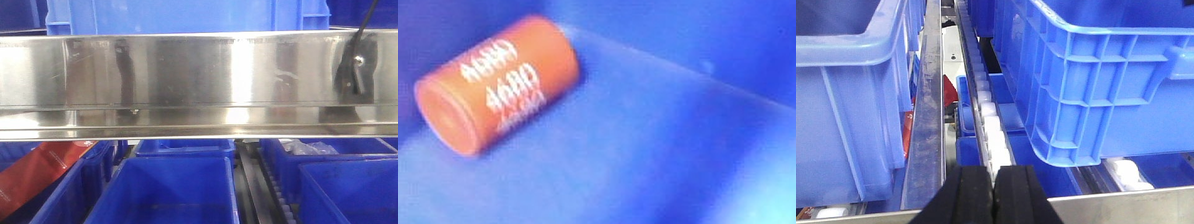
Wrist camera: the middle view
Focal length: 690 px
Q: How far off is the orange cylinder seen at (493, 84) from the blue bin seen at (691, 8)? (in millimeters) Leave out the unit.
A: 124
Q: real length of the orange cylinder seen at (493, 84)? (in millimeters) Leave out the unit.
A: 89
